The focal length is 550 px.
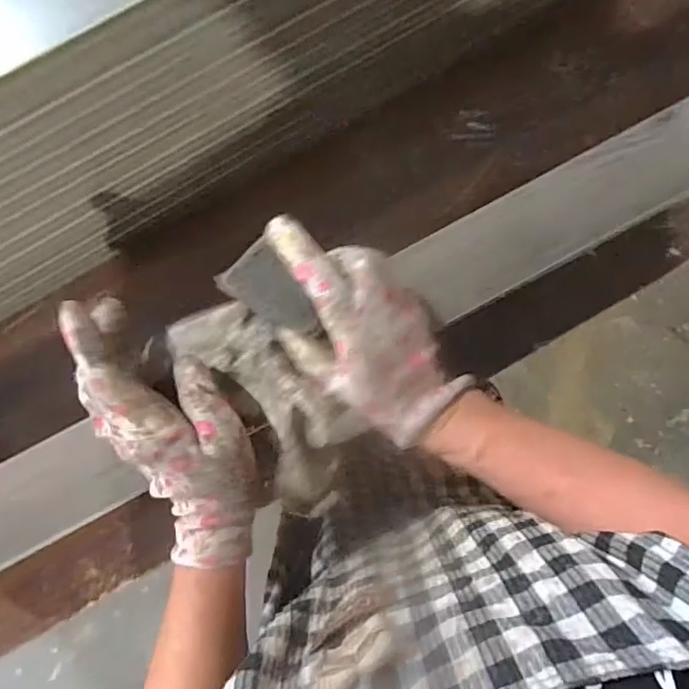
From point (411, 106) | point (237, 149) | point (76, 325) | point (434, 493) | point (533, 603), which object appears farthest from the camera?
point (434, 493)

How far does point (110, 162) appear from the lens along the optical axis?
0.394m

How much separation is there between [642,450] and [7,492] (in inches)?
50.54

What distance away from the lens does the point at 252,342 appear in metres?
0.378

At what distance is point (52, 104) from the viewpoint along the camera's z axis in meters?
0.332

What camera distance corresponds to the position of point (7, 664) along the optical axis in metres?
1.268

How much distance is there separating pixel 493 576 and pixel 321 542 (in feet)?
0.892

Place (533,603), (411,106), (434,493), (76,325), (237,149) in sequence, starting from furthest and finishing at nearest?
(434,493), (411,106), (237,149), (76,325), (533,603)

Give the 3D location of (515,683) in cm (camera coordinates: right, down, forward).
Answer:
(6.9, 13.5, 19.9)

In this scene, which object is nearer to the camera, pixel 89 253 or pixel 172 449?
pixel 172 449

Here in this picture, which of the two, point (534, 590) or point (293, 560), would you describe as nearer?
point (534, 590)

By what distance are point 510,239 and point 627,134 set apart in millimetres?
119

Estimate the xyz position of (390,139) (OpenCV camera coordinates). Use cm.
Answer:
(4.6, -17.1, 48.7)

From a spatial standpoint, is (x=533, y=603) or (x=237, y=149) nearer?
(x=533, y=603)

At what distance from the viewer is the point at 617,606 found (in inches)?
8.42

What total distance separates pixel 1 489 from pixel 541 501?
365 mm

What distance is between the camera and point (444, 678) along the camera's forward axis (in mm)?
218

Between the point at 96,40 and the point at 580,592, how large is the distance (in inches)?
14.16

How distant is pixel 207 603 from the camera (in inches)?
13.67

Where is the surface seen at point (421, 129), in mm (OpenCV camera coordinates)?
(72, -180, 486)

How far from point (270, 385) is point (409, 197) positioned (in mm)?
217

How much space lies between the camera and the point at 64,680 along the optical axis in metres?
1.295

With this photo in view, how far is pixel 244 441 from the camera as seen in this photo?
0.349m
